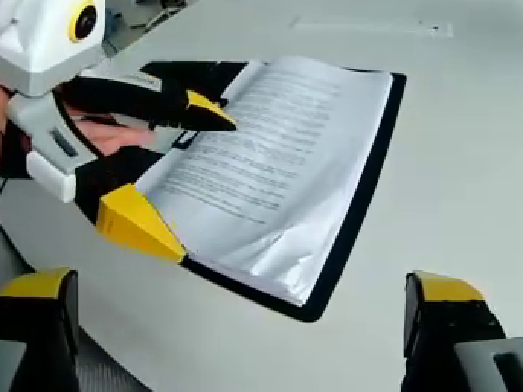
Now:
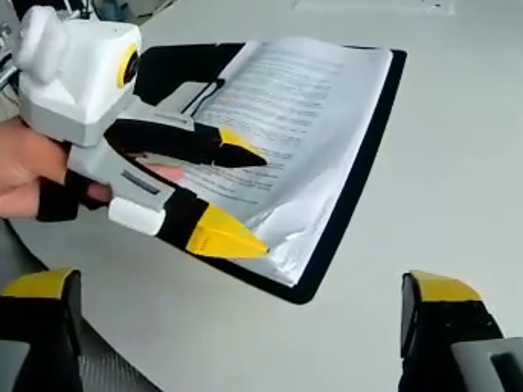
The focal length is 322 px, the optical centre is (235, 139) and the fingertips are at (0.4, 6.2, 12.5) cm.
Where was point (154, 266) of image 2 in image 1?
[162, 284]
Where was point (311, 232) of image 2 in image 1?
[320, 253]
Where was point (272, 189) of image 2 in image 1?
[279, 210]
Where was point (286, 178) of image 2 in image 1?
[292, 198]
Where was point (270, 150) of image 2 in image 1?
[275, 168]
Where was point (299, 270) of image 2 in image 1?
[308, 290]
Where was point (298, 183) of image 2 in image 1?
[305, 205]
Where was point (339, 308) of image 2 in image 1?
[347, 326]
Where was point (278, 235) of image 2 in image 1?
[289, 258]
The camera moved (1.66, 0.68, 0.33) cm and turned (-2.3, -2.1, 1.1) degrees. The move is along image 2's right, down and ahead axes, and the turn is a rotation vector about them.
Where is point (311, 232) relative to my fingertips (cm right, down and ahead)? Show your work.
Same point in image 1: (320, 253)
Lens distortion: small
Without the rotation = (320, 253) rotated by (2.3, 2.1, -1.1) degrees = (334, 238)
Shift in x = 334 − 311 = 23 px
Pixels from centre = 334 − 235 = 99 px
Depth = (focal length × move right − pixels from centre × move ahead) / shift = (322 × 1.66 − 99 × 0.33) / 23 = (534.52 − 32.67) / 23 = 501.85 / 23 = 21.8 cm
Right of the camera ≈ 5.4 cm
Down from the camera ≈ 6.7 cm
Offset = (right, down, depth) − fingertips = (5.4, 6.7, 21.8) − (0.4, 6.2, 12.5) = (5.0, 0.5, 9.3) cm
Between the fingers? no
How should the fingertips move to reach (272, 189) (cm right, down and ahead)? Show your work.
Same point in image 1: (279, 210)
Lens distortion: small
Without the rotation = (279, 210) rotated by (2.3, 2.1, -1.1) degrees = (292, 196)
Shift in x = 292 − 272 = 20 px
Pixels from centre = 292 − 235 = 57 px
Depth = (focal length × move right − pixels from centre × move ahead) / shift = (322 × 1.66 − 57 × 0.33) / 20 = (534.52 − 18.81) / 20 = 515.71 / 20 = 25.8 cm
Right of the camera = (x − centre x) × depth / focal length = (272 − 235) × 25.8 / 322 = 3.0 cm
Down from the camera = (y − centre y) × depth / focal length = (189 − 139) × 25.8 / 322 = 4.0 cm
Offset = (right, down, depth) − fingertips = (3.0, 4.0, 25.8) − (0.4, 6.2, 12.5) = (2.6, -2.2, 13.3) cm
Between the fingers? no
